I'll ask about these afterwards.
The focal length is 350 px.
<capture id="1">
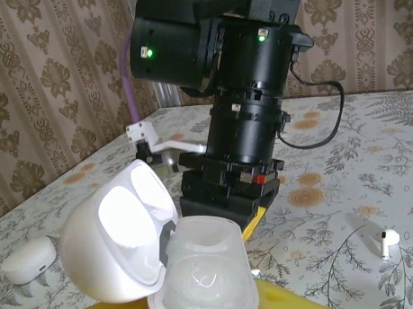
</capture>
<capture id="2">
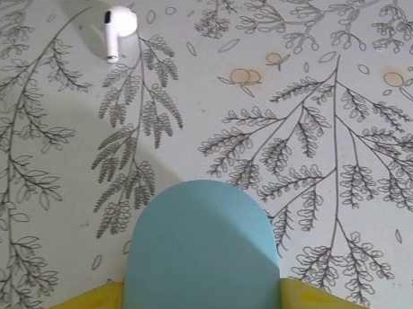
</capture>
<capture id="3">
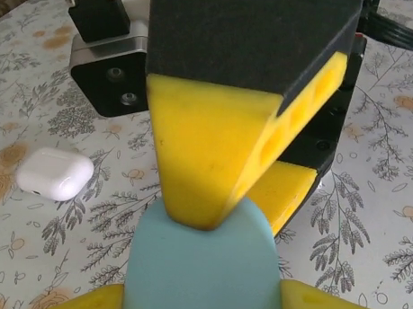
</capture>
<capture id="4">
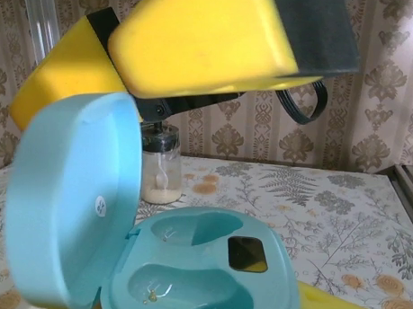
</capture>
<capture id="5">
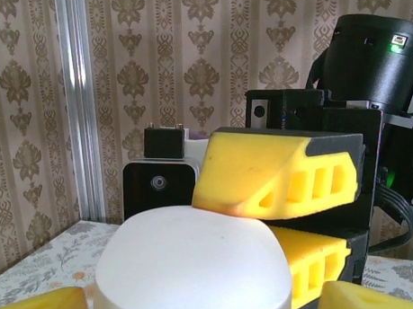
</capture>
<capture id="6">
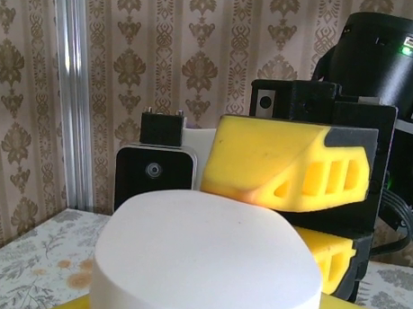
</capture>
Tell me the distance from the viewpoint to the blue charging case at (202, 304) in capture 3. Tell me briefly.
About 8.0 centimeters.
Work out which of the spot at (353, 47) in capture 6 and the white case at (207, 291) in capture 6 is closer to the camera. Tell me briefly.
Closer: the white case at (207, 291) in capture 6
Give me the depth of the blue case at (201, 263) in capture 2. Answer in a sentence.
That's 8.7 centimeters.
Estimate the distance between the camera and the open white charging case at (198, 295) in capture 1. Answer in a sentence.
I'd say 6.6 centimeters.
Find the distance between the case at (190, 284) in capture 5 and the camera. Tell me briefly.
6.2 centimeters from the camera.
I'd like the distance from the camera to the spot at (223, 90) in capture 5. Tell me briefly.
Roughly 65.6 centimeters.
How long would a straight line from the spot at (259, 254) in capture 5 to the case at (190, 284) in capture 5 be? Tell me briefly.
Somewhere around 1.9 centimeters.
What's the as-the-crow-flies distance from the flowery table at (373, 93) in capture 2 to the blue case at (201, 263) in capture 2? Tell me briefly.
~11.7 centimeters
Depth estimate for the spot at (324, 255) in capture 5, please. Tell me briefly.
Depth: 12.3 centimeters.
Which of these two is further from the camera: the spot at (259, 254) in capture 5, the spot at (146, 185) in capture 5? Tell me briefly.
The spot at (146, 185) in capture 5, I'd say.
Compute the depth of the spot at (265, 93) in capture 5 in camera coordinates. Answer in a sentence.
The spot at (265, 93) in capture 5 sits about 17.7 centimeters away.
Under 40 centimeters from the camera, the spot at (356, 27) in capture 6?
yes
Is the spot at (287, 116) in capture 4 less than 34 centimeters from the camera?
no
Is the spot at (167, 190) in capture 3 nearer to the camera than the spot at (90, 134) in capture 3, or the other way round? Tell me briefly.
The spot at (167, 190) in capture 3, it seems.
